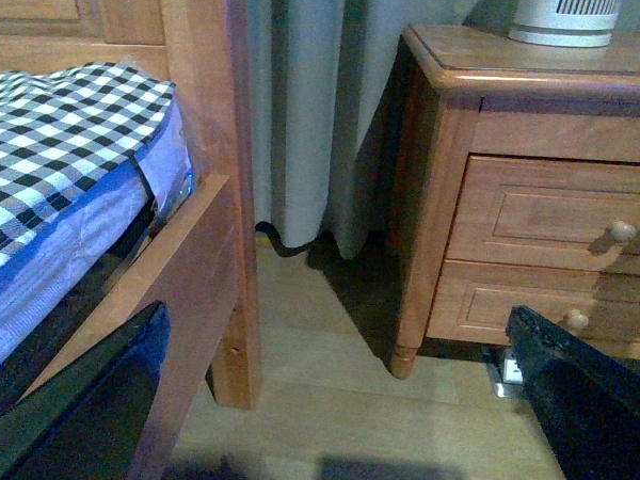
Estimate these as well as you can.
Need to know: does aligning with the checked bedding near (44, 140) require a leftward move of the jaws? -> yes
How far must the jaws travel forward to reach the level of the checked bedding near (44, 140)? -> 174 mm
